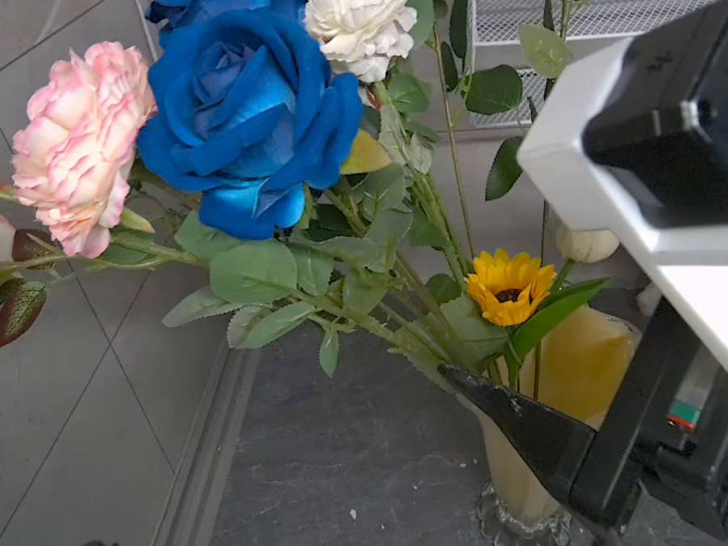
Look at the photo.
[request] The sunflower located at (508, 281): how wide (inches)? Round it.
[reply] approx. 2 in
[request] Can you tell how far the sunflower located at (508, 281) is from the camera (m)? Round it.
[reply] approx. 0.42 m
